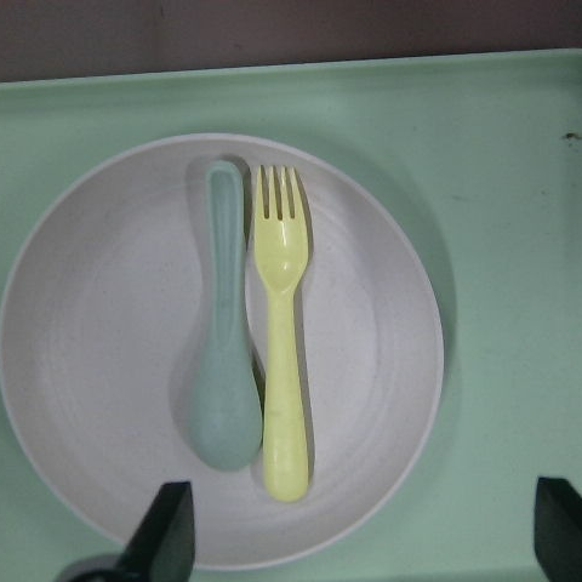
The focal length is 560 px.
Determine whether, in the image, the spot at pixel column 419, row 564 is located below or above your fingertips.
below

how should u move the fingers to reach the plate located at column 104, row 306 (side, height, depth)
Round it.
left: 12 centimeters, then up: 4 centimeters, then forward: 12 centimeters

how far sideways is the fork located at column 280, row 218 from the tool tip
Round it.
left: 3 centimeters

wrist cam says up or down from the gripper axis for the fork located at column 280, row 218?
up

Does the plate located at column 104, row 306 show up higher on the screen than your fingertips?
yes

